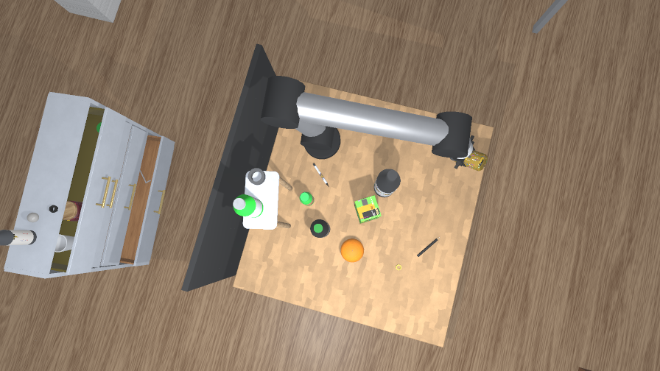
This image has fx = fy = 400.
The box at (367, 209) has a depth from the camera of 1.28 m.
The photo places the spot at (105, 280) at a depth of 2.30 m.
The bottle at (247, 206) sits 1.06 m from the camera.
